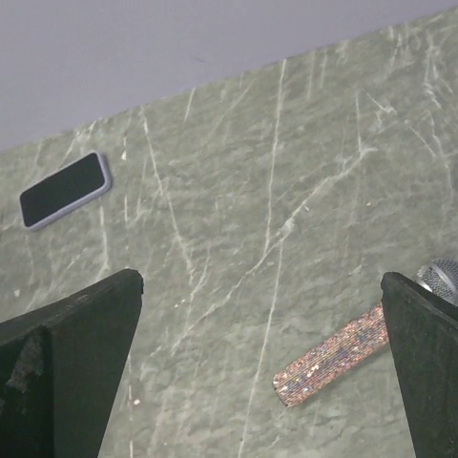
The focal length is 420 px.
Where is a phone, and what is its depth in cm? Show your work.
Pixel: (80, 181)
Edges: (22, 214), (107, 167)
Span in the image = √((107 - 22)² + (214 - 167)²) = 97 px
Real span ≈ 15.4 cm
Distance from the camera = focal length × real span / span in the image = 420 × 15.4 / 97 = 66.7 cm
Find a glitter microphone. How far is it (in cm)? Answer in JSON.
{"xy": [361, 338], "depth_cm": 42.4}
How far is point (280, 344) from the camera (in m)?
0.478
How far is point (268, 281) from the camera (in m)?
0.510
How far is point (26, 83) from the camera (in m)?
0.606
